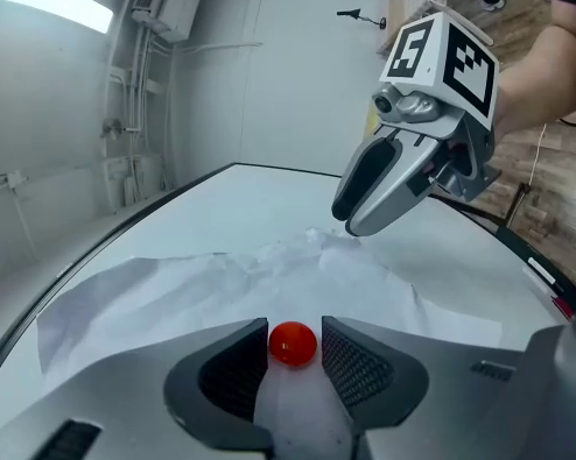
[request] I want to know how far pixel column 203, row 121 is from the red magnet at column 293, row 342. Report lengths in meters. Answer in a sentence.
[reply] That's roughly 2.44 m.
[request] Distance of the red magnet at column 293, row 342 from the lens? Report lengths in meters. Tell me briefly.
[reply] 0.09 m, roughly.
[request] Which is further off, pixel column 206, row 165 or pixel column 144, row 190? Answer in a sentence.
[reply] The farther one is pixel column 206, row 165.
